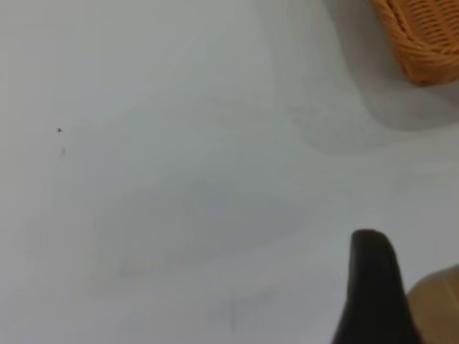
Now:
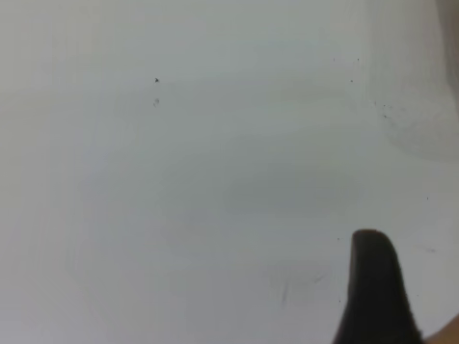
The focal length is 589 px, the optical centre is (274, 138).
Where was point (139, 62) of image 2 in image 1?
[35, 112]
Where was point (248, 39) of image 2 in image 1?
[145, 67]
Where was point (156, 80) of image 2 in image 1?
[59, 130]
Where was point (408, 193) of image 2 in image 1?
[332, 190]
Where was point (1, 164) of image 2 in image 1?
out of view
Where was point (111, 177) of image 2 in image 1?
[27, 239]
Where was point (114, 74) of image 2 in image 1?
[10, 130]
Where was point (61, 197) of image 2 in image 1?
out of view
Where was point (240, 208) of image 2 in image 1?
[170, 241]
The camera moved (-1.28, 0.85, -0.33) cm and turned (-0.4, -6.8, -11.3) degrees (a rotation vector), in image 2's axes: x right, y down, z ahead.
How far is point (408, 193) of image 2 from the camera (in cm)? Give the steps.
Same point in image 1: (332, 190)
Lens distortion: small
Corrected for the turn = (332, 190) rotated by (0.4, 6.8, 11.3) degrees = (392, 204)
Parallax in x = 392 - 408 = -16 px
Pixels from centre = 392 - 274 = 118 px
Depth = (focal length · move right - pixels from centre · move ahead) / parallax = (589 · (-1.28) - 118 · (-0.33)) / (-16) = (-753.92 - (-38.94)) / (-16) = -714.98 / (-16) = 44.7 cm
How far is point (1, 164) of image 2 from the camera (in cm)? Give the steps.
Same point in image 1: out of view, so can't triangulate
Depth ≈ 47.4 cm
